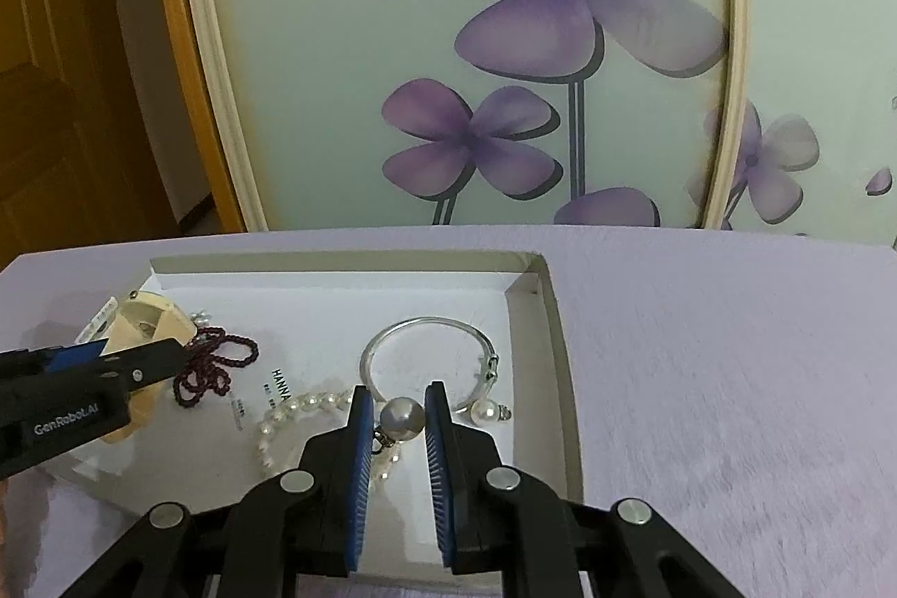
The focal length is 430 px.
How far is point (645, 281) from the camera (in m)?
0.258
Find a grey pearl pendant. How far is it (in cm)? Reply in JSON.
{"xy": [400, 417], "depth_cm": 11.8}
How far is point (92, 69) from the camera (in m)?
1.170
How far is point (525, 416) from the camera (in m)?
0.189
